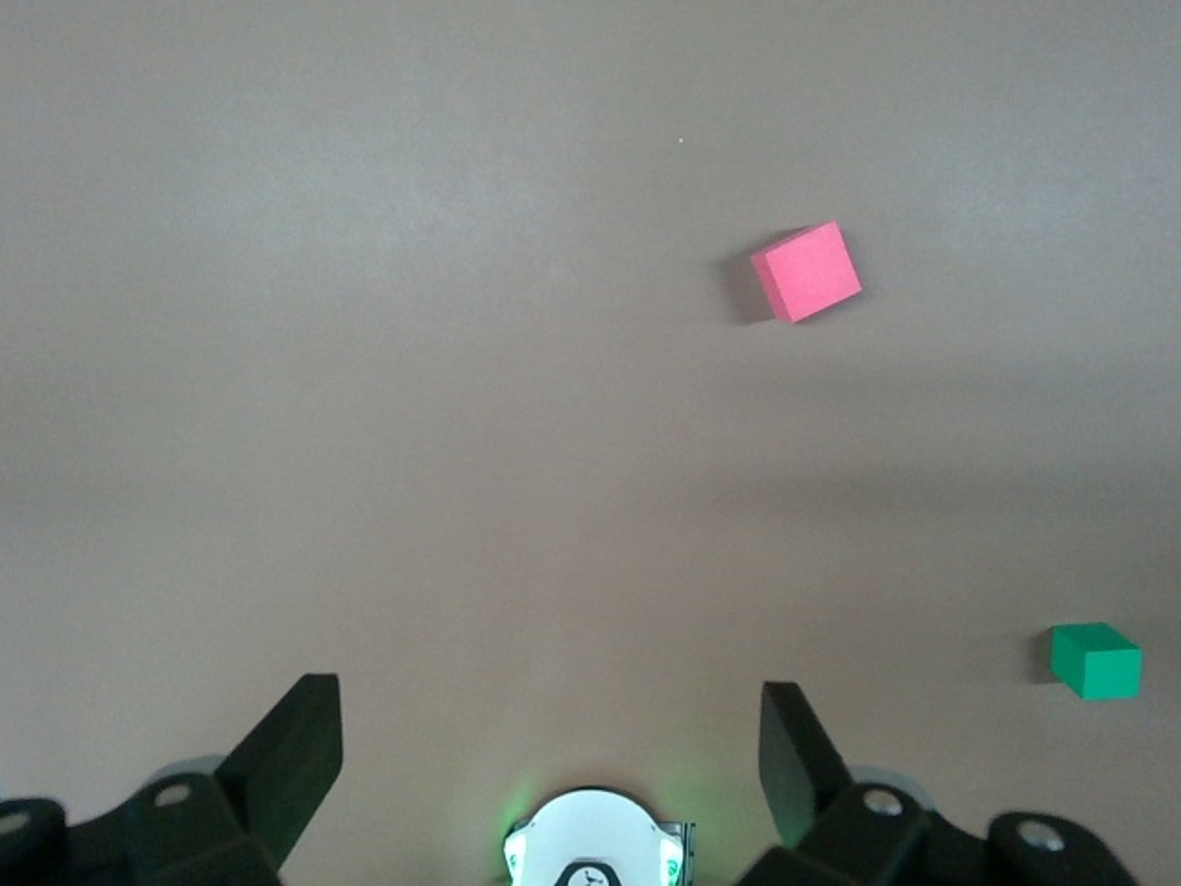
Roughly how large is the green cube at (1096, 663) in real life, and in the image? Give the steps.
Physical span ≈ 7.1 cm
Edge pixels: (1096, 622), (1096, 698)
Apparent span = 698 − 622 = 76 px
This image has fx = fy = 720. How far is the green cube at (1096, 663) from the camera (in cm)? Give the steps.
Distance from the camera = focal length × physical span / apparent span = 720 × 7.1 / 76 = 67.3 cm
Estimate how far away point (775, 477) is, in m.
0.660
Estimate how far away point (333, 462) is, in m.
0.671
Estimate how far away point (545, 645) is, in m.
0.709
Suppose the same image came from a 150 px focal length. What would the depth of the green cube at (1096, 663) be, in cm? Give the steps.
Distance from the camera = focal length × physical span / apparent span = 150 × 7.1 / 76 = 14.0 cm
